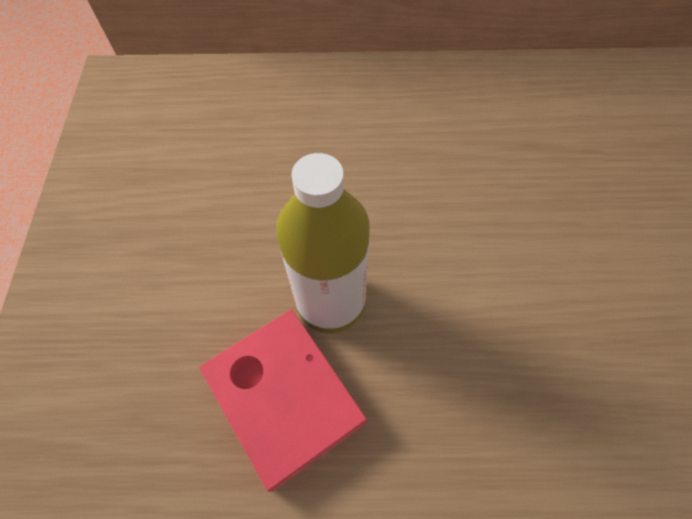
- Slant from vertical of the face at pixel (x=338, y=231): 26 deg
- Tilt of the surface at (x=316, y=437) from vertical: 90 deg
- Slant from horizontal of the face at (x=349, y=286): 90 deg
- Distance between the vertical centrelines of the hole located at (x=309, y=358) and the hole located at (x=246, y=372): 53 mm
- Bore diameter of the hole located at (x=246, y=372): 28 mm
